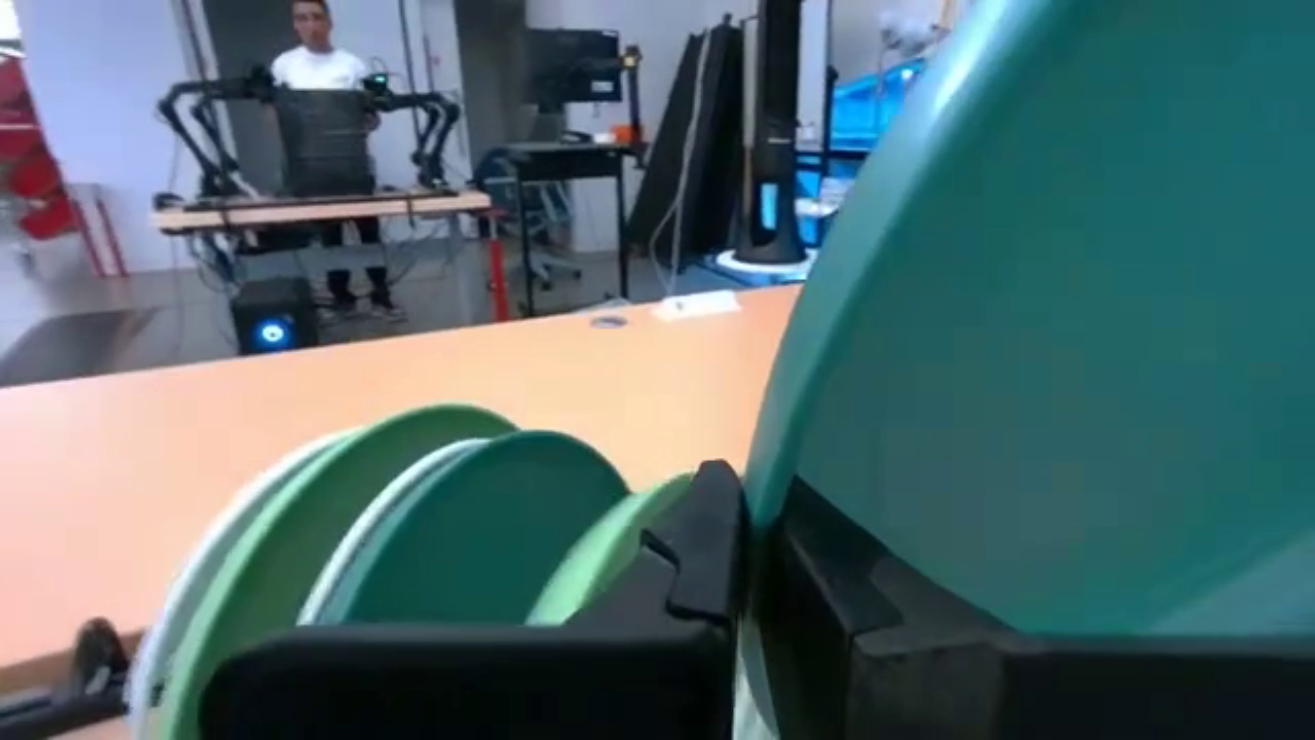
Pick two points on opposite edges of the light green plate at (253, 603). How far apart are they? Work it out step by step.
Real span ≈ 14.0 cm
Edges: (171, 678), (452, 407)
Span in pixels = √((452 - 171)² + (678 - 407)²) = 390 px
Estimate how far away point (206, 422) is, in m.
0.905
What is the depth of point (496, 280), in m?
3.331
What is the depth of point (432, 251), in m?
3.434
